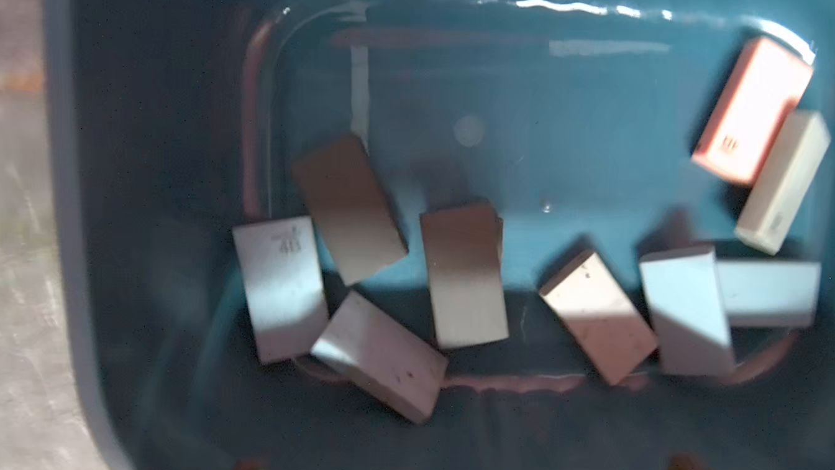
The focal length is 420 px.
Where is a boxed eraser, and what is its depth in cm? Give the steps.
Position in the image: (465, 278)
Opposite edges: (458, 206), (478, 344)
Size in pixels = √((478 - 458)² + (344 - 206)²) = 139 px
Physical size ≈ 4.5 cm
Distance = focal length · physical size / size in pixels = 420 · 4.5 / 139 = 13.6 cm
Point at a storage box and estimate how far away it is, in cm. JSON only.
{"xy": [67, 232], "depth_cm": 8.6}
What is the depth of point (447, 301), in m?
0.141
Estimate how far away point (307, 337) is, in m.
0.147
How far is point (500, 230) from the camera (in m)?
0.149
